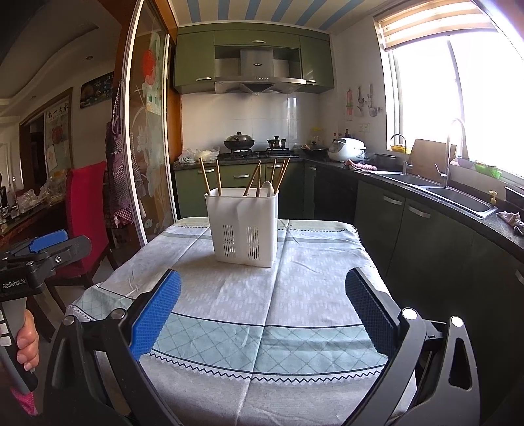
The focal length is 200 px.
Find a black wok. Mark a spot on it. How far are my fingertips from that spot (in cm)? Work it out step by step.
Where the fingertips would meet: pixel (262, 272), depth ≈ 12.9 cm
Black wok: pixel (239, 144), depth ≈ 194.2 cm
Ahead = object depth − fingertip depth = 194.2 − 12.9 = 181.3 cm
Right of the fingertips ≈ -21.2 cm
Down from the fingertips ≈ -76.7 cm
Straight-line distance = √(ahead² + right² + down²) = √(181.3² + (-21.2)² + (-76.7)²) = 198.0 cm
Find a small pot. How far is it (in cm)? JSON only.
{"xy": [277, 143], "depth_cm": 208.4}
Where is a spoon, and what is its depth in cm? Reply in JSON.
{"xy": [267, 189], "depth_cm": 40.6}
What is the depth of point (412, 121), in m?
1.170
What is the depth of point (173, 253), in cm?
48.4
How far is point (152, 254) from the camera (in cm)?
47.9
